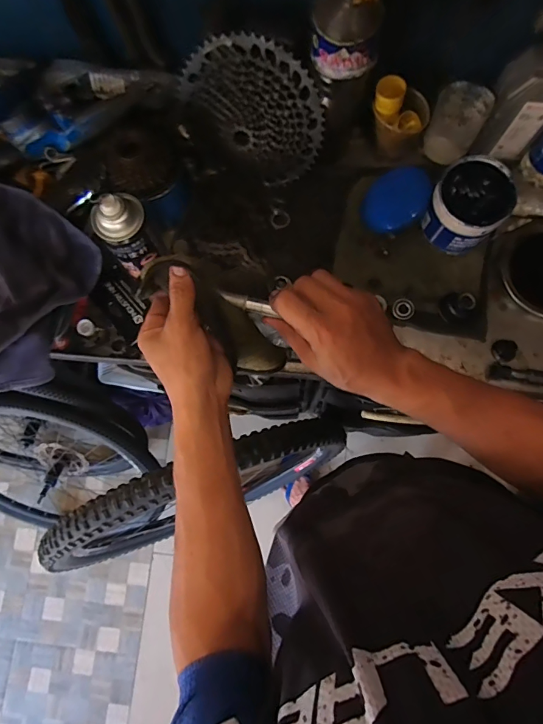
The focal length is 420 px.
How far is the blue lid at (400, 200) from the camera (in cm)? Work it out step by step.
Edge pixels: (363, 200), (430, 200)
Actual size: about 9.9 cm
Apparent size = 430 - 363 = 67 px
Distance = focal length * actual size / apparent size = 420 * 9.9 / 67 = 62.1 cm
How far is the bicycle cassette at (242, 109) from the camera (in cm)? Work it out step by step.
Edge pixels: (264, 37), (265, 185)
Actual size: about 19.7 cm
Apparent size = sqrt((265 - 264)^2 + (185 - 37)^2) = 148 px
Distance = focal length * actual size / apparent size = 420 * 19.7 / 148 = 55.9 cm
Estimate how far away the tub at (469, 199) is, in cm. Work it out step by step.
Edge pixels: (430, 243), (506, 167)
Actual size: about 15.1 cm
Apparent size = sqrt((506 - 430)^2 + (243 - 167)^2) = 107 px
Distance = focal length * actual size / apparent size = 420 * 15.1 / 107 = 59.3 cm
